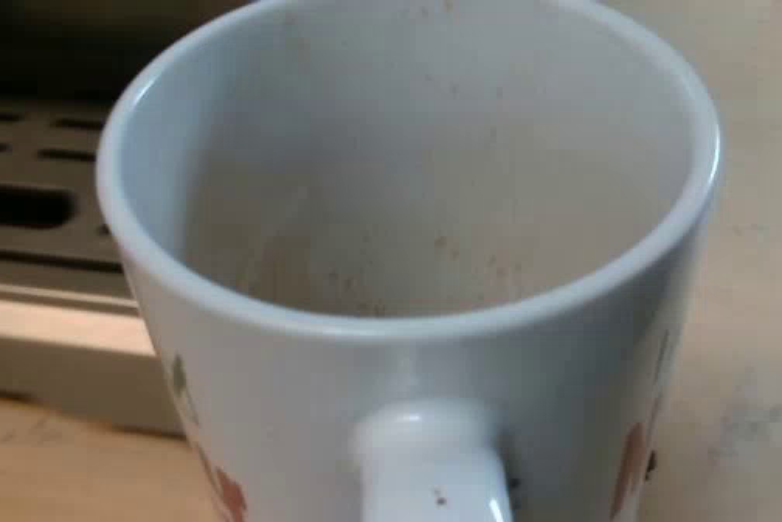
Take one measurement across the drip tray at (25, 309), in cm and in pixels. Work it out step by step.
True span ≈ 11.5 cm
Opposite edges: (46, 101), (46, 403)
Span in the image = 403 − 101 = 302 px
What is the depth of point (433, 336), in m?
0.10
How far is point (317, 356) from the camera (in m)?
0.10
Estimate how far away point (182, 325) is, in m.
0.11
